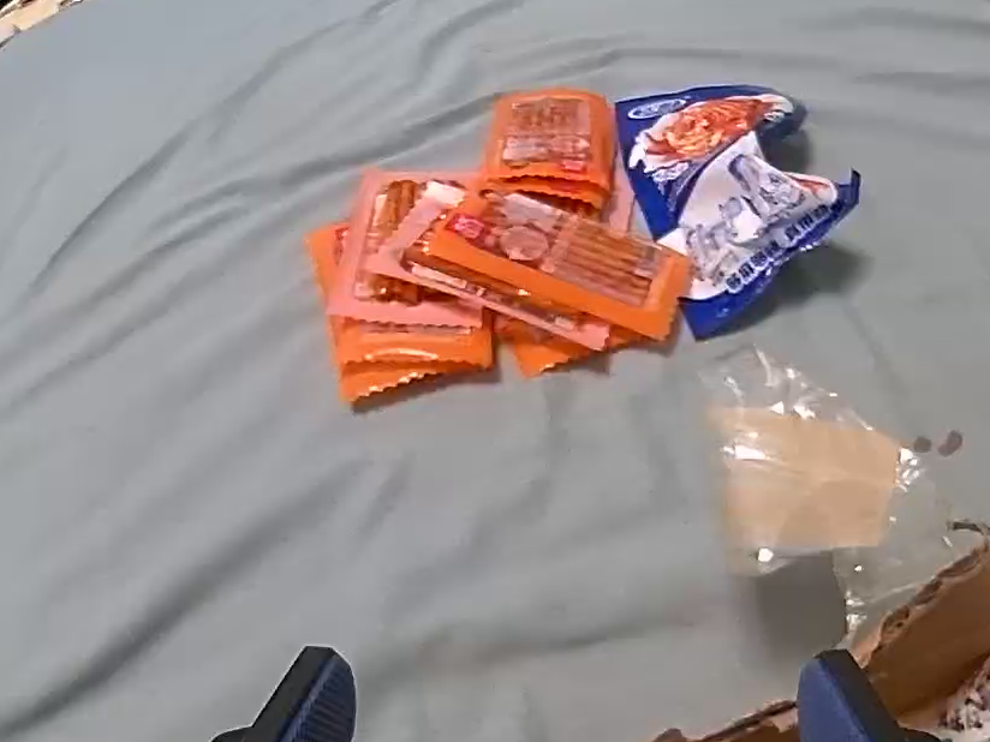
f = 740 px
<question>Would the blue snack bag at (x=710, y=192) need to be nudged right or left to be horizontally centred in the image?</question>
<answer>left</answer>
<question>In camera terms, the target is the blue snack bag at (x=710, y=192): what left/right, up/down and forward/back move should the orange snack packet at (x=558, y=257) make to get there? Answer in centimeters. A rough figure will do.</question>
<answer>right by 7 cm; up by 4 cm; forward by 1 cm</answer>
